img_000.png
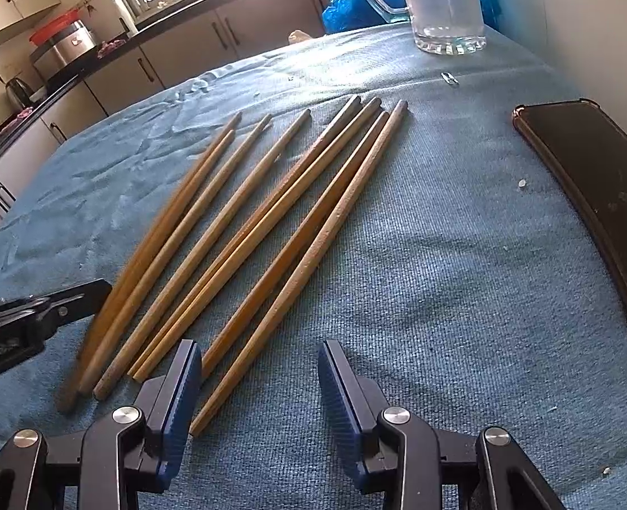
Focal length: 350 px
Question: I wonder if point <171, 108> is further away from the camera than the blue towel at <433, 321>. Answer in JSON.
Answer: {"estimate": true}

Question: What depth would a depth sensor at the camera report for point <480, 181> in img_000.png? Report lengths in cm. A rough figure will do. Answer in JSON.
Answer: {"estimate_cm": 17}

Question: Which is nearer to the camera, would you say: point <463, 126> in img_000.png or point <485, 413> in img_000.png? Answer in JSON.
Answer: {"estimate": "point <485, 413> in img_000.png"}

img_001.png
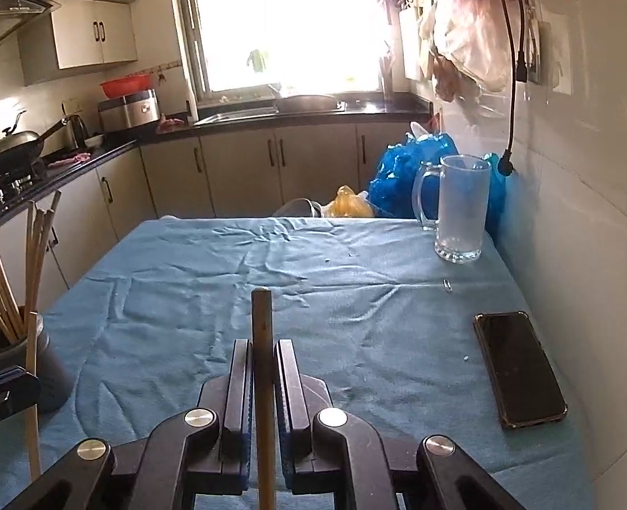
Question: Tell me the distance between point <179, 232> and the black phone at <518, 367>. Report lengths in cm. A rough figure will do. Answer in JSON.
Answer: {"estimate_cm": 61}

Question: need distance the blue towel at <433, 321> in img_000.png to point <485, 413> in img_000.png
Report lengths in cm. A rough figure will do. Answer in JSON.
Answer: {"estimate_cm": 4}

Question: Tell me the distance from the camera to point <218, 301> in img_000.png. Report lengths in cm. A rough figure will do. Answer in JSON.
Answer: {"estimate_cm": 16}

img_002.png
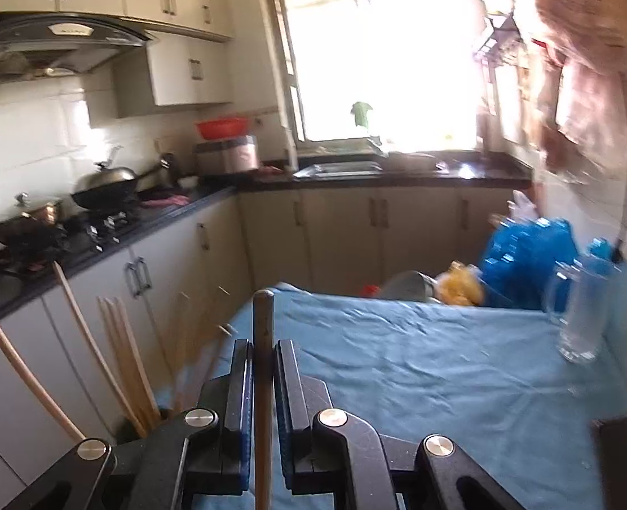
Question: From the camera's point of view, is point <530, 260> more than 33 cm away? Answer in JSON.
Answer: {"estimate": true}

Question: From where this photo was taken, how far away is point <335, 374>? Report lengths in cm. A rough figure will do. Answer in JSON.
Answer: {"estimate_cm": 49}

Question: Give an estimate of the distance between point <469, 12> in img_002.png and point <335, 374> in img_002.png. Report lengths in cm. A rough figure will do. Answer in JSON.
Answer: {"estimate_cm": 201}

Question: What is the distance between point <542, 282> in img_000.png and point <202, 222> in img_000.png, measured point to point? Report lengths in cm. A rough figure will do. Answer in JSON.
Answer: {"estimate_cm": 19}

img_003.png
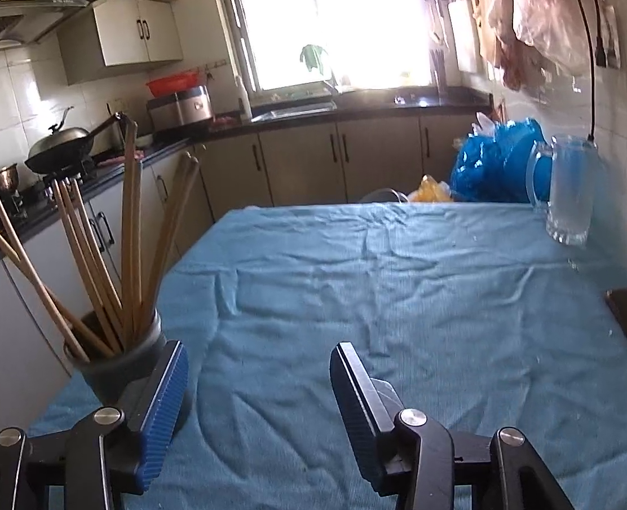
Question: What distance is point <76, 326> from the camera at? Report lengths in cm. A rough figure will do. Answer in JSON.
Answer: {"estimate_cm": 23}

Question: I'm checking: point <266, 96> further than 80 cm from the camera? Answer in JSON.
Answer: {"estimate": true}

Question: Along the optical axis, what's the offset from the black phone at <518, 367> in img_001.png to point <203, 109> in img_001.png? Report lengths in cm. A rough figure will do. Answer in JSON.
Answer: {"estimate_cm": 165}

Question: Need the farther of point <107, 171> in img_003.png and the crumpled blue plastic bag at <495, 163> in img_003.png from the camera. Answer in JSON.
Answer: {"estimate": "point <107, 171> in img_003.png"}

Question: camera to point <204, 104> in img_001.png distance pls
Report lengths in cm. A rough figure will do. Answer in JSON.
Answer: {"estimate_cm": 201}

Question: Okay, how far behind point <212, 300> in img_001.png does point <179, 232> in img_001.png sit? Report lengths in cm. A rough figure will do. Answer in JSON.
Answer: {"estimate_cm": 19}

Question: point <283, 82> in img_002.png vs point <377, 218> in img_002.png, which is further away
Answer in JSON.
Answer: {"estimate": "point <283, 82> in img_002.png"}

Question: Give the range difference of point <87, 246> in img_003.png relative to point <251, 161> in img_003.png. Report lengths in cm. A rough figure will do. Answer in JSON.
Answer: {"estimate_cm": -136}

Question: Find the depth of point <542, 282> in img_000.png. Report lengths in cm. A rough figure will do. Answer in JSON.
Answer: {"estimate_cm": 12}

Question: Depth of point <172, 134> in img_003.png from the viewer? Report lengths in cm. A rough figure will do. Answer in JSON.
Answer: {"estimate_cm": 160}

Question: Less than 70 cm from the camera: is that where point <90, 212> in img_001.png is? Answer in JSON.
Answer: {"estimate": false}

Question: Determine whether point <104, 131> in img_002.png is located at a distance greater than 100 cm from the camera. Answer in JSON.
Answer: {"estimate": true}

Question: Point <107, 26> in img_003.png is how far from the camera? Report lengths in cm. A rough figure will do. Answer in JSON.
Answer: {"estimate_cm": 121}

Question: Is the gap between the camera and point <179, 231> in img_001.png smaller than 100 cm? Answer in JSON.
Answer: {"estimate": true}

